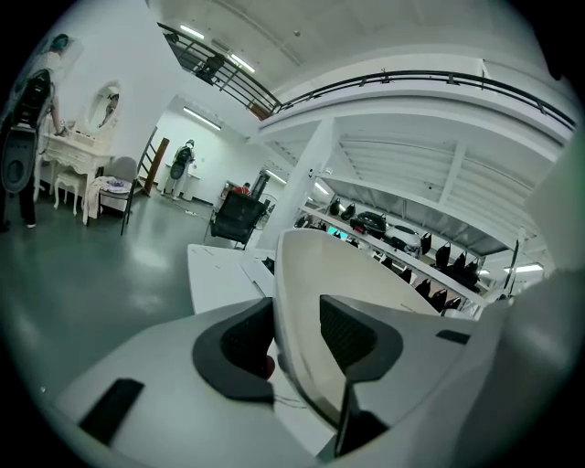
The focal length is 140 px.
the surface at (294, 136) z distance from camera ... 239.9 centimeters.
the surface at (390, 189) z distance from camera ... 96.8 centimeters.
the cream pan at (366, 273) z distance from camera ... 18.7 centimeters.
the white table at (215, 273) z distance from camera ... 43.0 centimeters.
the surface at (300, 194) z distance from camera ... 159.6 centimeters.
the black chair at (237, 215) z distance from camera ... 157.9 centimeters.
